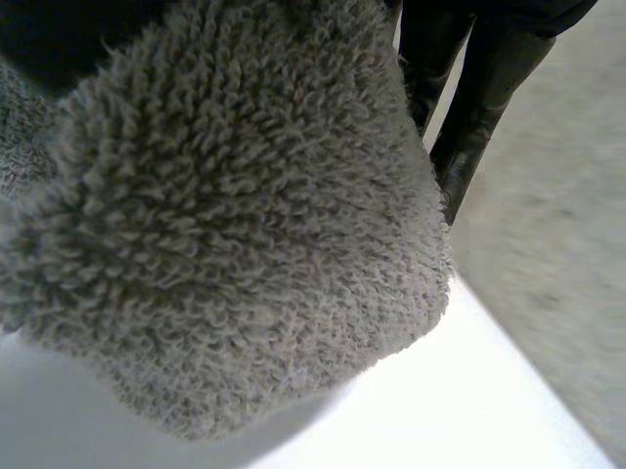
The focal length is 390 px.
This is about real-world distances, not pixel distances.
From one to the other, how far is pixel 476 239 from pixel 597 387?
0.779ft

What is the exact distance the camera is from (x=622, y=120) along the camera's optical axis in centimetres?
48.7

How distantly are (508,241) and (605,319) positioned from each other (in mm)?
150

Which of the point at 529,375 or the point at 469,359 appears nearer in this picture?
the point at 469,359

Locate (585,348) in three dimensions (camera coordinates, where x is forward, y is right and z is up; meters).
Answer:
(0.495, 0.358, -0.152)

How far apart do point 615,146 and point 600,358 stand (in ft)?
0.894

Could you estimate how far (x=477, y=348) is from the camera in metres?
0.400

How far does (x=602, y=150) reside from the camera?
497 millimetres

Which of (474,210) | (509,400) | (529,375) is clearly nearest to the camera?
(509,400)

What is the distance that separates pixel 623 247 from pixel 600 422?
0.223m

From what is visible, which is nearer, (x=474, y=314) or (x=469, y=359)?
(x=469, y=359)

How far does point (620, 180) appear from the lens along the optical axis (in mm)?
485

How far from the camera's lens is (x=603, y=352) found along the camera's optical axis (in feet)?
1.591

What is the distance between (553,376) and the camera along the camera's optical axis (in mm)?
513

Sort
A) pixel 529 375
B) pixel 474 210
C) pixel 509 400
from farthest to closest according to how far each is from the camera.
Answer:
pixel 474 210, pixel 529 375, pixel 509 400

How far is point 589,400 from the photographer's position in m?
0.491

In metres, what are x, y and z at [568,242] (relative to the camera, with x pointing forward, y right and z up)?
(0.512, 0.347, -0.015)

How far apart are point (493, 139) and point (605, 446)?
1.405 ft

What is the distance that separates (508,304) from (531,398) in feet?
0.526

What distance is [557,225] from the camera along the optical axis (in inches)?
20.50

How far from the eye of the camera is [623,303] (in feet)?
1.563

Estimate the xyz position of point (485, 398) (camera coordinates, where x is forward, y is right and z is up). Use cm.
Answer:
(32.2, 14.8, -14.1)
